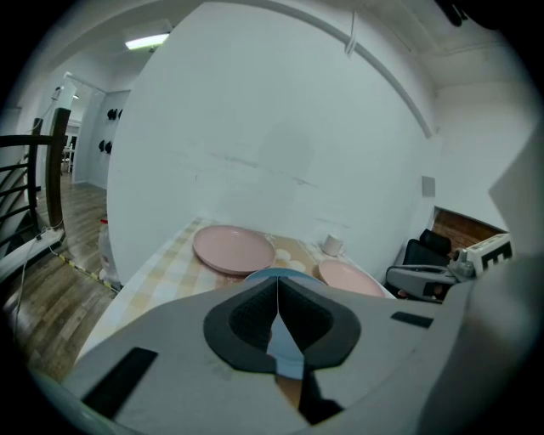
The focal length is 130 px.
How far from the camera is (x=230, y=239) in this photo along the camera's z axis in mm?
429

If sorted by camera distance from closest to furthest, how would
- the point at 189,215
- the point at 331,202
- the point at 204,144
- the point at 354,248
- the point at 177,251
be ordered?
the point at 177,251 → the point at 204,144 → the point at 189,215 → the point at 331,202 → the point at 354,248

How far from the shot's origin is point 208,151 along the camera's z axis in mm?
460

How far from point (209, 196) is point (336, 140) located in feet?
2.169

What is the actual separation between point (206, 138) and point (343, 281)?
0.763 meters

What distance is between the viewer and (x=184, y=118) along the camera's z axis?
1.288 feet

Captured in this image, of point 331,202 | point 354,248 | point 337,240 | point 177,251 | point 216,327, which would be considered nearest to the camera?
point 216,327

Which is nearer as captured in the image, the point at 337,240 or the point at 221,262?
the point at 221,262

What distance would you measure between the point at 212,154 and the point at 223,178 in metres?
0.113

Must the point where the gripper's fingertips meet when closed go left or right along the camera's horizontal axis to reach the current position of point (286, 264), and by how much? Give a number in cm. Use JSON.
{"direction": "right", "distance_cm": 3.2}

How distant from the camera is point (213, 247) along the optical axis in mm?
353

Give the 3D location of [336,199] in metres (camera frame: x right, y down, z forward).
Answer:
(0.330, -0.089, 0.649)

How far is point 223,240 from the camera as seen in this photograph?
0.404 meters

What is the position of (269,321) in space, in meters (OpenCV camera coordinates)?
(-0.005, 0.084, 0.084)

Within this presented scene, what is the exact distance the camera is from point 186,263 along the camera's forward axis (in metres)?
0.260

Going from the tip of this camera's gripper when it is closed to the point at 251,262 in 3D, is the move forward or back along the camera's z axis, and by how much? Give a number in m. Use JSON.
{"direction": "forward", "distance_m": 0.241}

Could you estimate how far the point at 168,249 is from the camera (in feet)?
0.902

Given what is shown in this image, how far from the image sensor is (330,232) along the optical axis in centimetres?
70.0

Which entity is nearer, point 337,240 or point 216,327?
point 216,327

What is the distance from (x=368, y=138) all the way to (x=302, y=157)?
47.1cm

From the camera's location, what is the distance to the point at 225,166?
1.616ft

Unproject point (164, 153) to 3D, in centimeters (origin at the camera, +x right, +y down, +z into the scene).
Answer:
(-46.9, -26.6, 41.3)

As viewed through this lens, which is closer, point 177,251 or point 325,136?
point 177,251

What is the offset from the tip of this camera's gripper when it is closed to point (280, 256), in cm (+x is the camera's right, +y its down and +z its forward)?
(1.1, 9.2, 33.7)

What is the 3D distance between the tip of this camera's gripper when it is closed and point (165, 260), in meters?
0.298

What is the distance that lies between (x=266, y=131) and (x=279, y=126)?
0.062 m

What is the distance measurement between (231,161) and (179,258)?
40.7 centimetres
